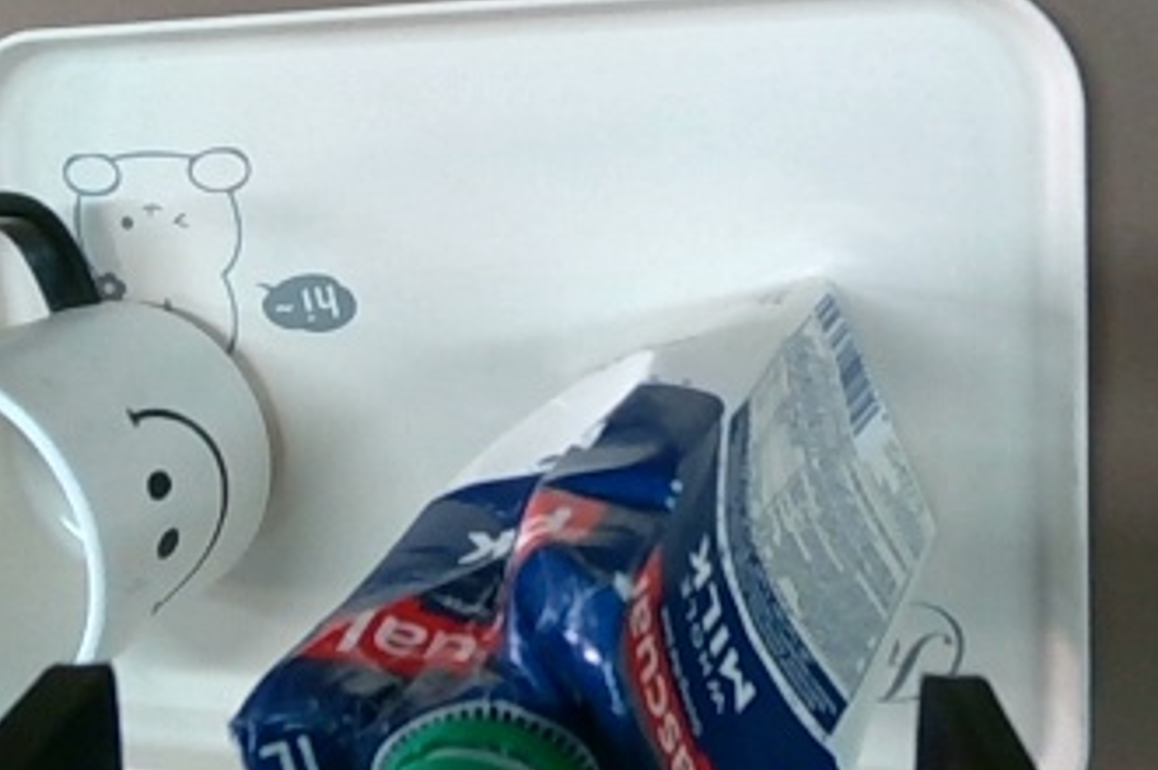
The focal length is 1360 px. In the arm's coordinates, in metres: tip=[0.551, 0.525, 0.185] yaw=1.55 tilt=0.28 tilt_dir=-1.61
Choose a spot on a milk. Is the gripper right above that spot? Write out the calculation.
Milk: at (631, 701)
Going straight down, the gripper lands at: (532, 708)
Error right in the image ≈ 0.013 m
Error up in the image ≈ 0.003 m
Image right, in the arm's axes = (cos(yaw), sin(yaw)) = (cos(1.55), sin(1.55)) = (0.021, 1.000)
Image up, in the arm's axes = (-sin(yaw), cos(yaw)) = (-1.000, 0.021)
Move = error right * image right + error up * image up = 0.013 * (0.021, 1.000) + 0.003 * (-1.000, 0.021) = (-0.003, 0.013) m
Target = tip + move = (0.551, 0.525) + (-0.003, 0.013) = (0.548, 0.538) m
Length of the move = sqrt((-0.003)^2 + 0.013^2) = 0.013 m
Lined up (within 0.02 m)? 0.013 < 0.02, so yes
